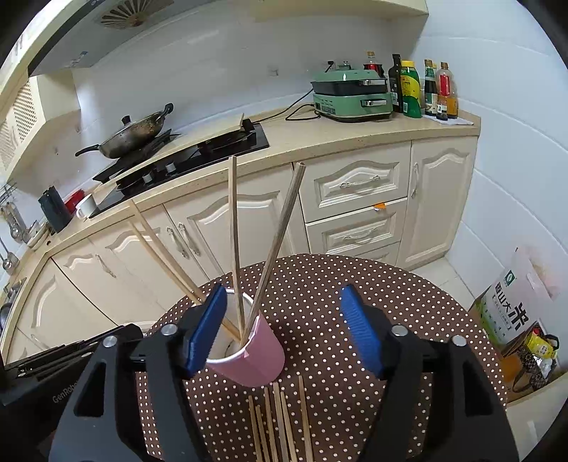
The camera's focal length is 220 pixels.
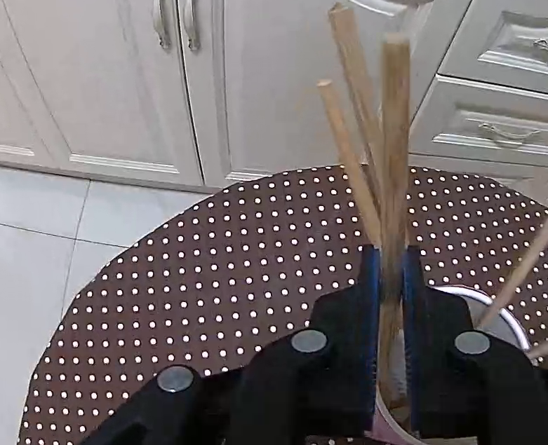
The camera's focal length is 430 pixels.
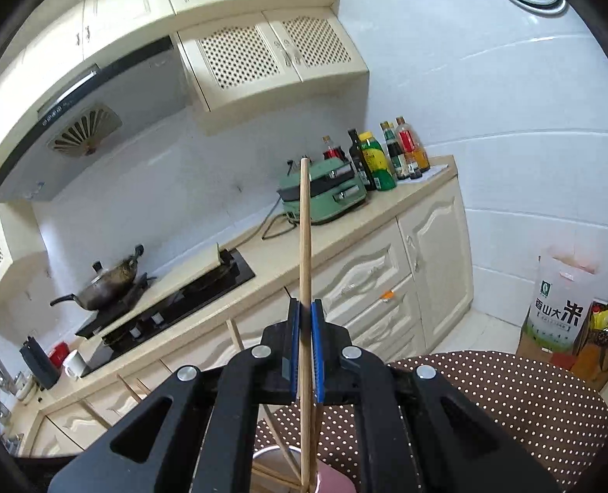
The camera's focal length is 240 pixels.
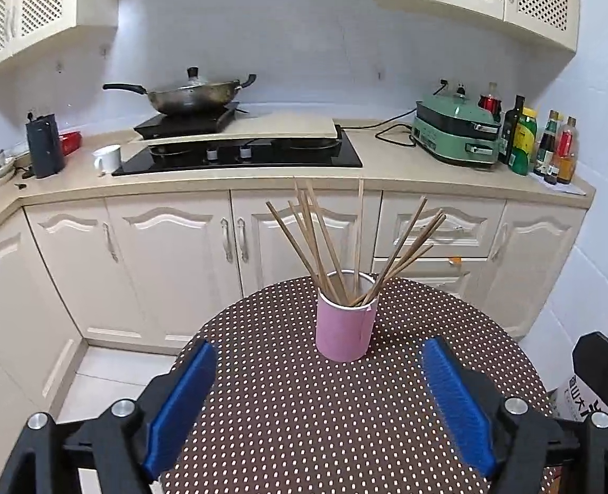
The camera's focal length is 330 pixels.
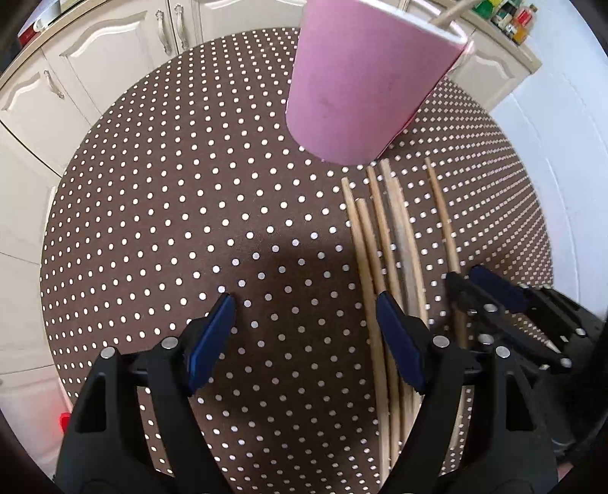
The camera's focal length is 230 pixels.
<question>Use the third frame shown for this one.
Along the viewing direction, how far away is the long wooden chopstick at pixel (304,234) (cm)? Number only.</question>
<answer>14.1</answer>
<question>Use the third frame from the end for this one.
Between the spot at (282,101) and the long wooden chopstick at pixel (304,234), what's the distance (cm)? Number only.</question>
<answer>103.1</answer>
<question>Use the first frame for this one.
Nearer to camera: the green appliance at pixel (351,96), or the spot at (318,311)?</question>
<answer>spot at (318,311)</answer>
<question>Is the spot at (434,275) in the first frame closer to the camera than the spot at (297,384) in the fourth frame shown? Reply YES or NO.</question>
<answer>NO</answer>
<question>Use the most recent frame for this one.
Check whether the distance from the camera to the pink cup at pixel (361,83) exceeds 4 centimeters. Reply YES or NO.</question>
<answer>YES</answer>
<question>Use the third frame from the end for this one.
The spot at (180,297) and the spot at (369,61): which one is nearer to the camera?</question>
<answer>spot at (180,297)</answer>
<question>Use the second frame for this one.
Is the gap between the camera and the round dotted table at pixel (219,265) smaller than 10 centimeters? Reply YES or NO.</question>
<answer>NO</answer>
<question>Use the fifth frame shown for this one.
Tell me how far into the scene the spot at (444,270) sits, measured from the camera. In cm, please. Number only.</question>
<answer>14.5</answer>
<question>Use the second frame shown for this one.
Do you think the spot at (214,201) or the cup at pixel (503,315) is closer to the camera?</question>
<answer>cup at pixel (503,315)</answer>
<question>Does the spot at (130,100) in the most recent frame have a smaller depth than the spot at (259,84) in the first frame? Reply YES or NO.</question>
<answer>YES</answer>
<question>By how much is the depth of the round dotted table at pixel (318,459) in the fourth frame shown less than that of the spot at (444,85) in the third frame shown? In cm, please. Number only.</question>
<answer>29.6</answer>
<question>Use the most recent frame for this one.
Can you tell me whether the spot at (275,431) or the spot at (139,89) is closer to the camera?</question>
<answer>spot at (275,431)</answer>
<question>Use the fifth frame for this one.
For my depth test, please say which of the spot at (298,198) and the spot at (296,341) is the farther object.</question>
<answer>spot at (298,198)</answer>
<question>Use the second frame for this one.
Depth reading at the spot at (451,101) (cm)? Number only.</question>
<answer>66.0</answer>
